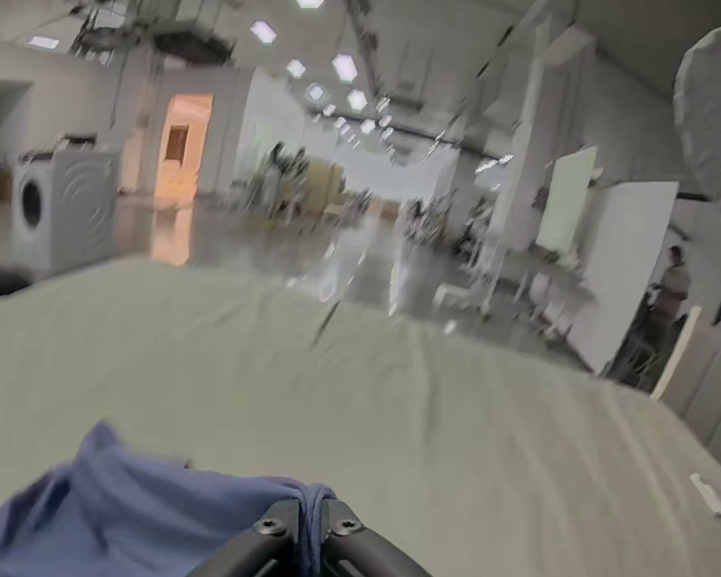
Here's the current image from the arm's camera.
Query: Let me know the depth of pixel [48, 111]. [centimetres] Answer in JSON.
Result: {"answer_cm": 405.1}
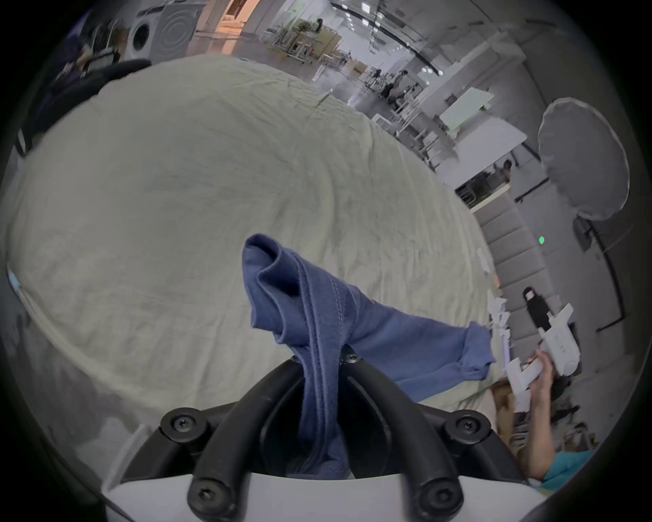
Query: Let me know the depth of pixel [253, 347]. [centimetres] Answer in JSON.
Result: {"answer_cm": 18.4}
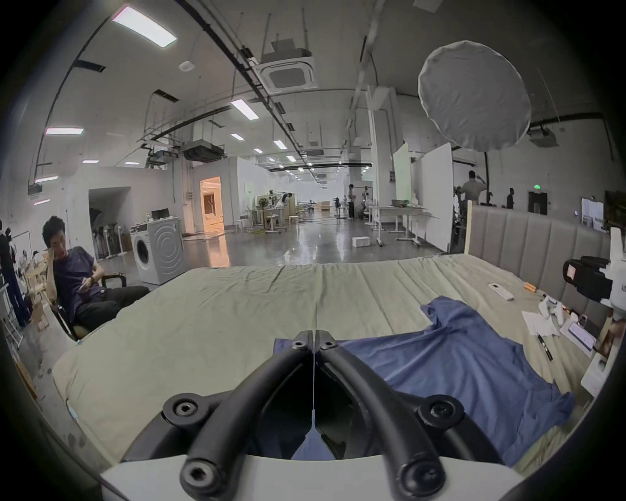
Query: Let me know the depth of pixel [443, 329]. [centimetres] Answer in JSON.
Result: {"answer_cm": 41.0}
